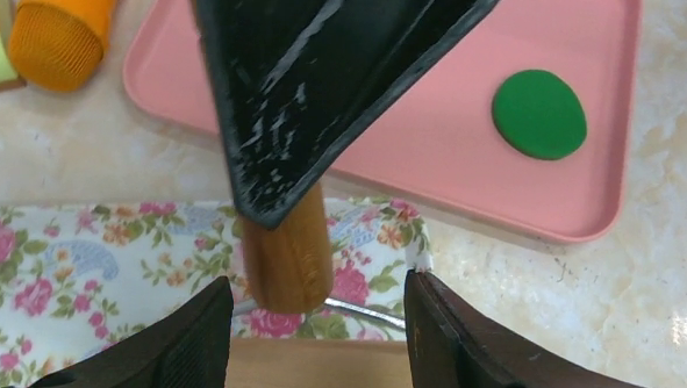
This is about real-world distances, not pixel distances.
Can you measure the point at x=675, y=162 to the point at x=665, y=244?
=> approx. 2.3 inches
Say the depth of the point at x=323, y=123.
=> approx. 4.7 inches
Taking depth into account, what's the distance between the point at x=323, y=123 and the point at x=460, y=242?
=> approx. 7.6 inches
Need depth of the point at x=675, y=162 from the camera.
=> approx. 13.0 inches
